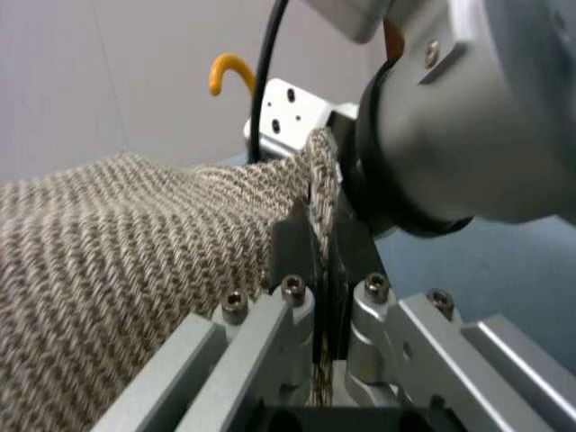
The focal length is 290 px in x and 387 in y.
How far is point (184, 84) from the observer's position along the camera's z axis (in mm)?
720

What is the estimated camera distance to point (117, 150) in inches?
27.08

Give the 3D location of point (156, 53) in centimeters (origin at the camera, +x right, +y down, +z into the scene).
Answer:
(-30.7, -29.2, 68.9)

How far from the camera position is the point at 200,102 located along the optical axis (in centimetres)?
73.8

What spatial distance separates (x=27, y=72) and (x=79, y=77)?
0.298ft

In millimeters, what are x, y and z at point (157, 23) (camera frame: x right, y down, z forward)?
(-303, -342, 683)

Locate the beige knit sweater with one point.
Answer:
(108, 261)

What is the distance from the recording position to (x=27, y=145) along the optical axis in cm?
61.9

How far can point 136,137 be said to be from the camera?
0.695 metres

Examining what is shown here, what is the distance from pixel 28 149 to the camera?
621mm

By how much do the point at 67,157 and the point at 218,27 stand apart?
16.47 inches

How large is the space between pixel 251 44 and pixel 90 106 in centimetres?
40.0

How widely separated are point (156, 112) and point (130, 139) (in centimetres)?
7.8

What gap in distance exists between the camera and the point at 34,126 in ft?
2.035

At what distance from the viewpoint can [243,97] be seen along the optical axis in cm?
77.2
